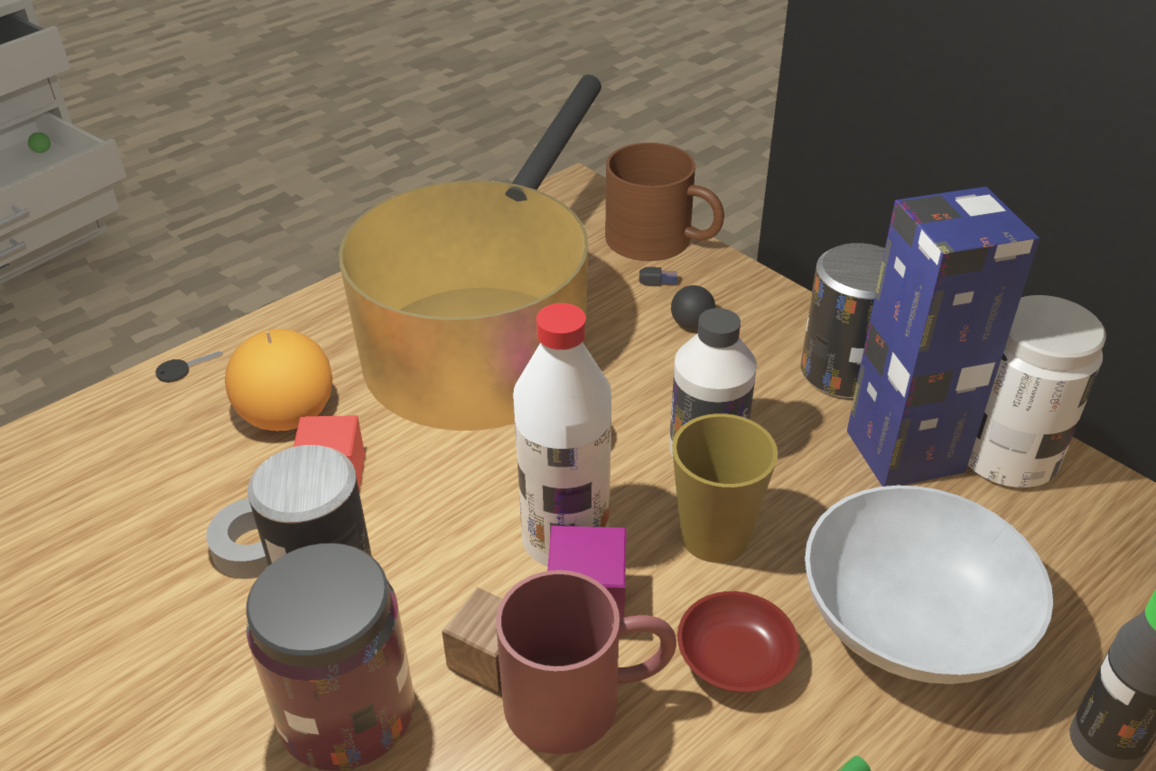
**Question:** Is the bottle seen at (x=562, y=432) less than 400 mm away from where the picture was taken? True or false?
**Answer:** False

**Question:** If I drew a straight line from the ball seen at (x=691, y=305) to the pot seen at (x=464, y=274), how long would it be?
**Answer:** 215 mm

**Question:** Estimate the camera's range to the spot at pixel (x=1015, y=486).
**Answer:** 832 mm

**Question:** Estimate depth: the pot seen at (x=464, y=274).
**Answer:** 1022 mm

**Question:** The spot at pixel (x=415, y=519) and the jar seen at (x=330, y=655): which one is nearer to the camera?
**Answer:** The jar seen at (x=330, y=655)

**Question:** Depth to the ball seen at (x=691, y=305), please.
**Answer:** 961 mm

